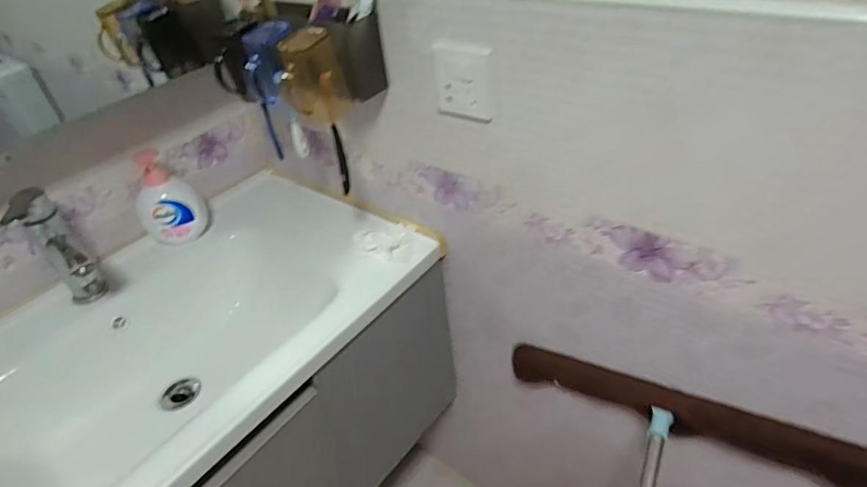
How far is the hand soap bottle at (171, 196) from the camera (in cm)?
86.8
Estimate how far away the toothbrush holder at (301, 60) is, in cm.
73.0
